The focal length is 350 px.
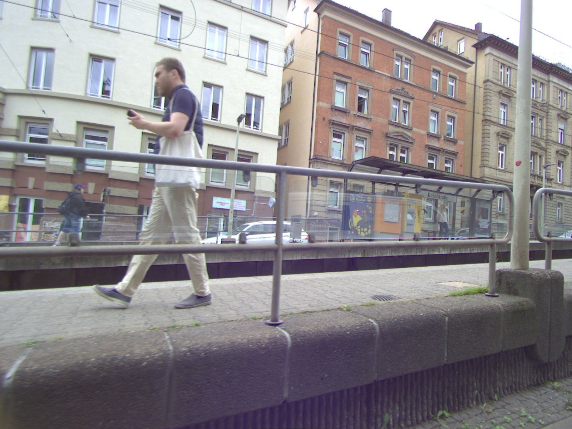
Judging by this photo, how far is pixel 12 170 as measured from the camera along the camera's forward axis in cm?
1788

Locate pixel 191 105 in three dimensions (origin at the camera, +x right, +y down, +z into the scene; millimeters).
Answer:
(-641, -713, 2419)

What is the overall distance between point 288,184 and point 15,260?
20.1m

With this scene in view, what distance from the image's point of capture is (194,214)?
2524 mm

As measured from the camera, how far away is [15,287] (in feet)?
27.7

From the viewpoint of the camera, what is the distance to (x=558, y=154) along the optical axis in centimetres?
3616

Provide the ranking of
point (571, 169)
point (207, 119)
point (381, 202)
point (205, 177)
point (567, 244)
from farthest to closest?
point (571, 169)
point (567, 244)
point (381, 202)
point (207, 119)
point (205, 177)

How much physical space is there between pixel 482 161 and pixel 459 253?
19.9 meters

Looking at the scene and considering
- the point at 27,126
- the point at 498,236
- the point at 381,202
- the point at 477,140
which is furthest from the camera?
the point at 477,140

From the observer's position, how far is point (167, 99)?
241 cm

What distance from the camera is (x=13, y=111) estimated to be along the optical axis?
17888mm

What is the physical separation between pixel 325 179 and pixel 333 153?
2005mm

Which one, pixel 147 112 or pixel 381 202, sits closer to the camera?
pixel 147 112

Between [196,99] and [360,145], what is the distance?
24.2 m

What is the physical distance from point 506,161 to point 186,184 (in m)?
2.83

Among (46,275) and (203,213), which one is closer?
(203,213)

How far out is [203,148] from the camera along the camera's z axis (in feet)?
8.02

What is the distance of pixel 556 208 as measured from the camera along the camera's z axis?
3612 cm

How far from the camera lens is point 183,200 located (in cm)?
245

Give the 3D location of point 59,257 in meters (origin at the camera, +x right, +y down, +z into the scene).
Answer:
(-5.21, 0.96, 8.27)

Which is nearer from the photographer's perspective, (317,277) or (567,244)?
(317,277)

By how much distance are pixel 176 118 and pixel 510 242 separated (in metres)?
2.92

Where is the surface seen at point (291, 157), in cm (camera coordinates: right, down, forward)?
(44, -415, 2669)
